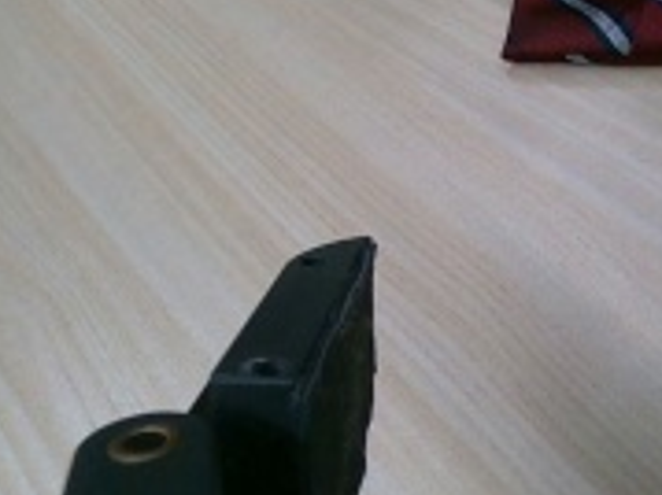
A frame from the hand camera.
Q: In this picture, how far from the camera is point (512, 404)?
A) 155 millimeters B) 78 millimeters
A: A) 155 millimeters
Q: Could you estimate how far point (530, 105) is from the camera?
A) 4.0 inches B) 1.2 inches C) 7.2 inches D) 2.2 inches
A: C) 7.2 inches
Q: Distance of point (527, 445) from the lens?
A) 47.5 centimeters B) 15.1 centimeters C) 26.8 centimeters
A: B) 15.1 centimeters
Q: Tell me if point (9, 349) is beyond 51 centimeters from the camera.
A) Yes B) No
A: B) No
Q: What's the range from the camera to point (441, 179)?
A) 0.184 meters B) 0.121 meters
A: A) 0.184 meters
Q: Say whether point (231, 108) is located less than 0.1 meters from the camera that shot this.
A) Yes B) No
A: B) No
